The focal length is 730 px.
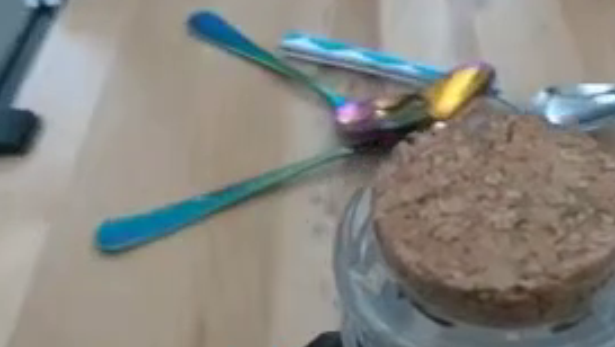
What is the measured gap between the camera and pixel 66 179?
33.3 centimetres

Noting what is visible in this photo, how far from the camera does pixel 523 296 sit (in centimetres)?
6.7

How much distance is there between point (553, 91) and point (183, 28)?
0.204 m

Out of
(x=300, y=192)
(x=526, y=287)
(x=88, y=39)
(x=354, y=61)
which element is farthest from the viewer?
(x=88, y=39)

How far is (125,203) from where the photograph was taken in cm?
31.4

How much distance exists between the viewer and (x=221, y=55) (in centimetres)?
38.6

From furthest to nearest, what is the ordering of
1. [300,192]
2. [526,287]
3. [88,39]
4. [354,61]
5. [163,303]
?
[88,39]
[354,61]
[300,192]
[163,303]
[526,287]

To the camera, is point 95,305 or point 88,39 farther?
point 88,39

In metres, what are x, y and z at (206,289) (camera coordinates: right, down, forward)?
(-0.036, 0.043, 0.271)

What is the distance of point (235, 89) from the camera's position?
1.187ft

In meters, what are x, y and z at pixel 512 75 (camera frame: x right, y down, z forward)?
(0.096, -0.046, 0.335)

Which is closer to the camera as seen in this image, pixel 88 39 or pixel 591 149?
pixel 591 149

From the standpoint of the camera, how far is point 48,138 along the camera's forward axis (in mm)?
356

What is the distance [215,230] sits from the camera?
29.4cm

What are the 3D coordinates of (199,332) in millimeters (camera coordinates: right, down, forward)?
(-36, 55, 257)

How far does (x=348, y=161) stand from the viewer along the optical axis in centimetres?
31.0

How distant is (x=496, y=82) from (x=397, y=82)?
4.6cm

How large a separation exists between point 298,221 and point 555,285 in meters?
0.223

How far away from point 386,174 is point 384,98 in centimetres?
24.0

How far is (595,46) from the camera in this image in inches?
13.51

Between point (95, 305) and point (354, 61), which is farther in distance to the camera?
point (354, 61)

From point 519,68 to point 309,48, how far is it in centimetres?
10.2
